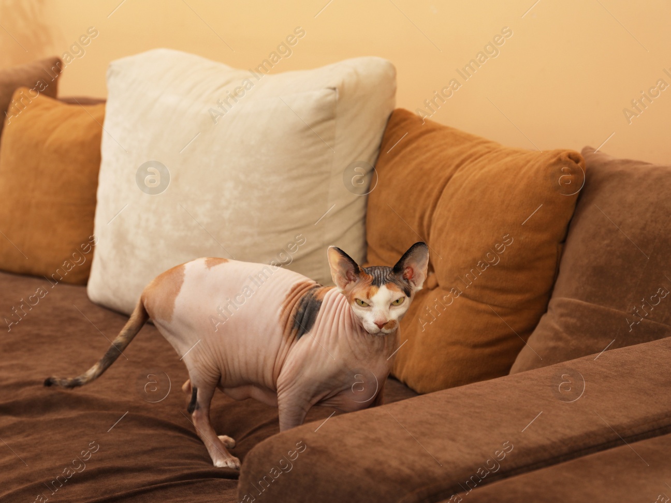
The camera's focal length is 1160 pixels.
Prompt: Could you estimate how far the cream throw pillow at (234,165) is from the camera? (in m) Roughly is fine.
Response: 2.00 m

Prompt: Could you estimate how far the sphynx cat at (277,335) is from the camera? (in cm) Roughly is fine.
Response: 155 cm

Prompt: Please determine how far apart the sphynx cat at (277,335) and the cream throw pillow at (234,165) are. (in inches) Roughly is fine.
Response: 21 in

